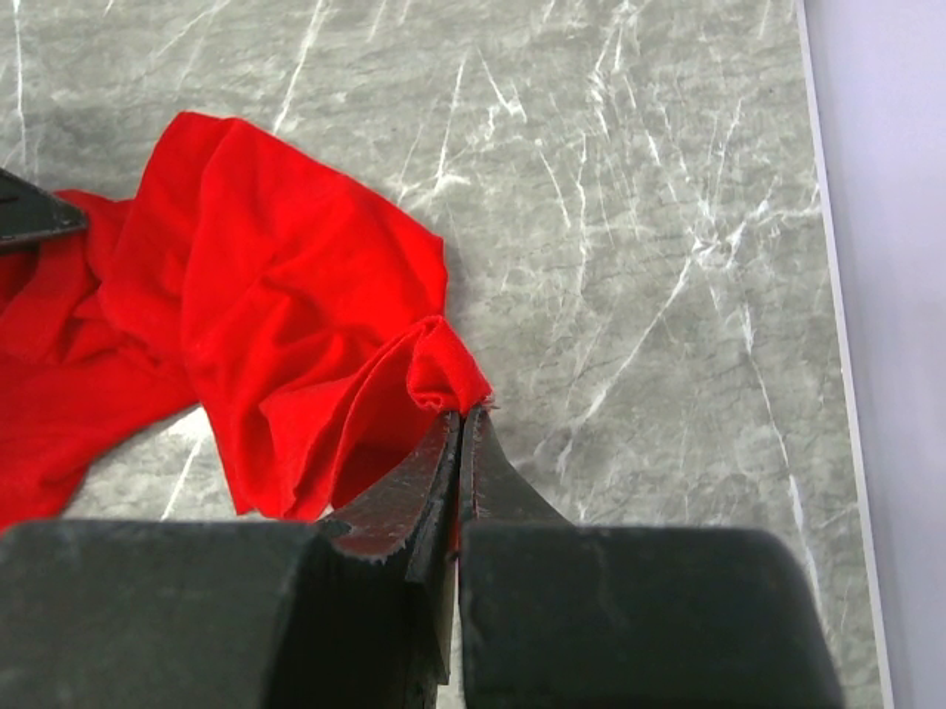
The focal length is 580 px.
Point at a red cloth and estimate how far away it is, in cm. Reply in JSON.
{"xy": [257, 288], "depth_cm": 32.3}
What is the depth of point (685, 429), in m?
0.359
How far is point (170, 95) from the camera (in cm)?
40.1
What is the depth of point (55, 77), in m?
0.403
